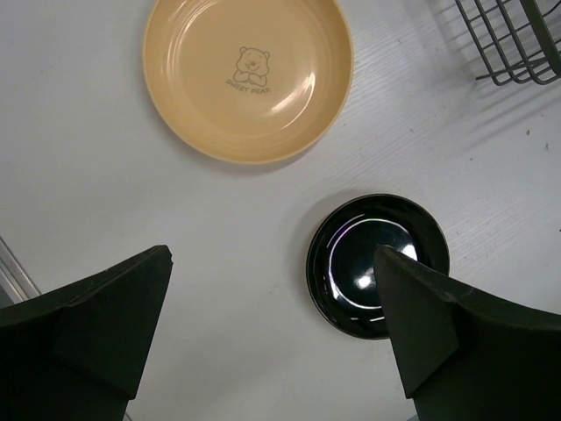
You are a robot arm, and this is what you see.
Question: Is the arm lined up on the peach plate at pixel (248, 79), give or take 3cm?
Answer: no

Question: How much space is there between your fingertips and the black plate at pixel (349, 253)? Report lengths in centimeters.
Answer: about 22.2cm

Question: Approach-axis distance from fingertips to the peach plate at pixel (248, 79), please. Report lengths in centimeters.
Answer: about 24.1cm

